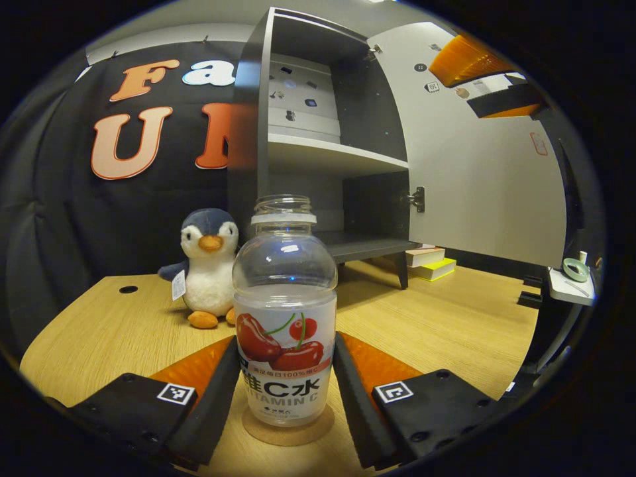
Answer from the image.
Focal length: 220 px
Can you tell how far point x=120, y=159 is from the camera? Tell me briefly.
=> Point x=120, y=159 sits about 16.9 inches away.
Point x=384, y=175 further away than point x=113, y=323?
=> Yes
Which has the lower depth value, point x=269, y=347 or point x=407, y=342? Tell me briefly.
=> Point x=269, y=347 is the nearer one.
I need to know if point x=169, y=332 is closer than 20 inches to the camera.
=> Yes
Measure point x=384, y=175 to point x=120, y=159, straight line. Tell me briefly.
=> Straight line: 32.9 inches.
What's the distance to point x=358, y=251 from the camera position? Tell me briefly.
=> I'd estimate 14.0 inches.
